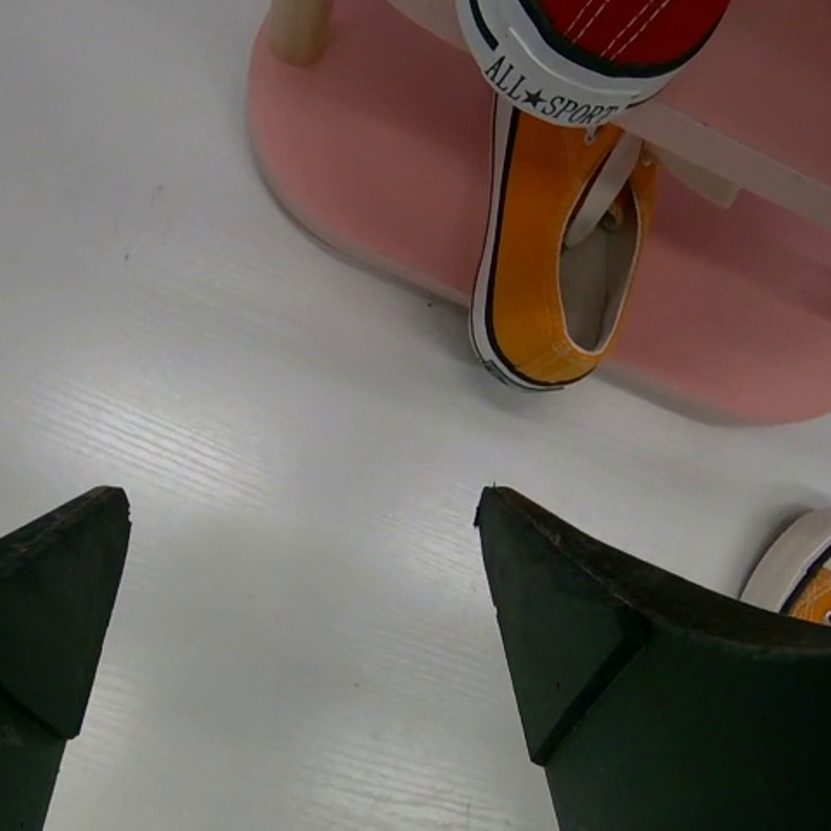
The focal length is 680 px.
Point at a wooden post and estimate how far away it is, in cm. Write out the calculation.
Location: (291, 33)
Endpoints: (270, 32), (326, 32)
Span in the image = 326 - 270 = 56 px
Real span ≈ 2.8 cm
Depth = focal length · real span / span in the image = 680 · 2.8 / 56 = 34.0 cm
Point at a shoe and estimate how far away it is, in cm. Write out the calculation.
Location: (572, 208)
Endpoints: (488, 240), (637, 258)
Span in the image = √((637 - 488)² + (258 - 240)²) = 150 px
Real span ≈ 6.8 cm
Depth = focal length · real span / span in the image = 680 · 6.8 / 150 = 30.8 cm
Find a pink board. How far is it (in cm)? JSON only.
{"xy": [371, 137], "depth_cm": 35.1}
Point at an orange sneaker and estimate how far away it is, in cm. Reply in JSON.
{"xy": [818, 575], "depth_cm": 35.6}
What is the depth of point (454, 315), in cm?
37.7
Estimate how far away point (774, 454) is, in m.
0.40
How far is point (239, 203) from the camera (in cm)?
36.5
